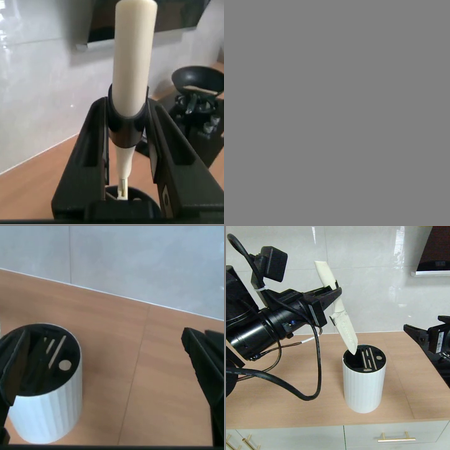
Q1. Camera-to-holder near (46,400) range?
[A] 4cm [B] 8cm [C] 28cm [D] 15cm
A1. [C]

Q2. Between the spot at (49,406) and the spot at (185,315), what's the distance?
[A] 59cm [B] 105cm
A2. [A]

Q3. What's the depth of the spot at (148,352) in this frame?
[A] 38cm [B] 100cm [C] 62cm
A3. [C]

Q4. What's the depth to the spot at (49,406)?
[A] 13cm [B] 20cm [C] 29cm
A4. [C]

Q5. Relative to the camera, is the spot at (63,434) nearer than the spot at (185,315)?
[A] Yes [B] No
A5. [A]

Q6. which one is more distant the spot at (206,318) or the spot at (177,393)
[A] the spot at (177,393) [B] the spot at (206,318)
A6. [B]

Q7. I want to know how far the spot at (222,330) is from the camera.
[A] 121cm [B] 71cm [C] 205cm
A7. [B]

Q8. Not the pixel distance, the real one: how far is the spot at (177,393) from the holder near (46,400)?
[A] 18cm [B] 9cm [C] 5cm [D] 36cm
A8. [D]

